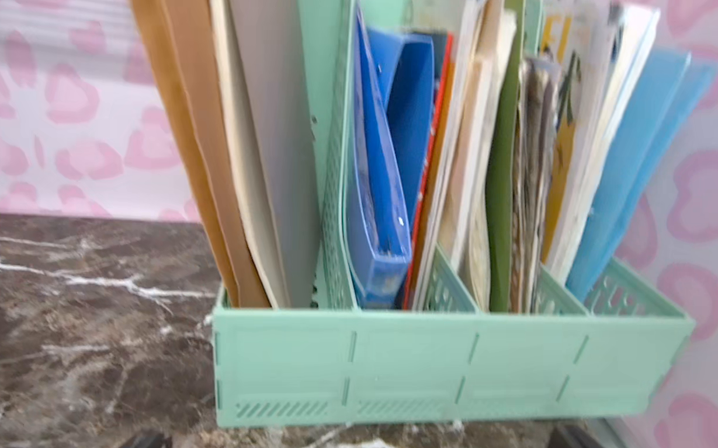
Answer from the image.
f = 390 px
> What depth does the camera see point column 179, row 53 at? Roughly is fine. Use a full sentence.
The distance from the camera to point column 179, row 53 is 7 inches.
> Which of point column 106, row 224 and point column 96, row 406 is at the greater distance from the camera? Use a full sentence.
Given point column 106, row 224 and point column 96, row 406, the farther one from the lens is point column 106, row 224.
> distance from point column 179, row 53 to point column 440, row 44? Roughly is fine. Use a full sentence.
The segment joining point column 179, row 53 and point column 440, row 44 has a length of 6 inches.
